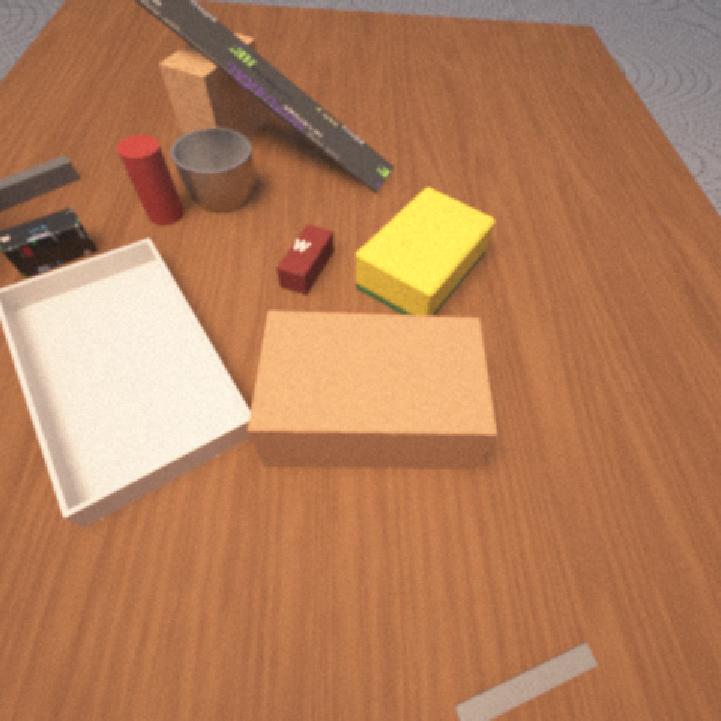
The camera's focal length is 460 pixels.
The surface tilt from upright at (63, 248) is 0°.
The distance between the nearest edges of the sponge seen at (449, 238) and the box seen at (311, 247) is 0.030 m.
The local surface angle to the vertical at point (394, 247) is 90°.
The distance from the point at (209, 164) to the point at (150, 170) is 0.074 m.
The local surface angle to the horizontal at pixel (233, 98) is 90°.
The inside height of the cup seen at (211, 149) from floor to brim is 0.039 m.
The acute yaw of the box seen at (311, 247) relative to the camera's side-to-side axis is 68°.
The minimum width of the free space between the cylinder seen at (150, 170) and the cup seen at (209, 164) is 0.006 m.
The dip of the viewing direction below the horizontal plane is 57°.
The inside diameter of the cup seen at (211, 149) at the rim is 0.056 m.
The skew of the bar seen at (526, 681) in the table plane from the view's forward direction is 71°.
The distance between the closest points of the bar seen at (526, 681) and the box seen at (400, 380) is 0.101 m.
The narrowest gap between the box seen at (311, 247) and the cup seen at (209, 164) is 0.067 m.
